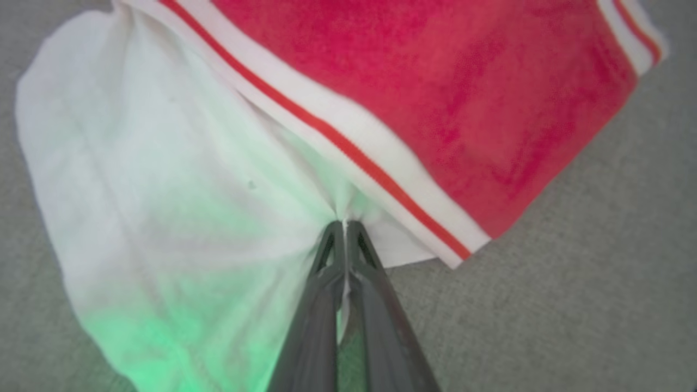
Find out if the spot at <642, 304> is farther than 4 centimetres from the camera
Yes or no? yes
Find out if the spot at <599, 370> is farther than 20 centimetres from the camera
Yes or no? no
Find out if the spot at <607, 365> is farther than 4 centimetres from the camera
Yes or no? yes
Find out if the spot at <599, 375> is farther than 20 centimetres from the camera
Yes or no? no
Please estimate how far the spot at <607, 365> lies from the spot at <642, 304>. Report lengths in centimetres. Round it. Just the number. 2
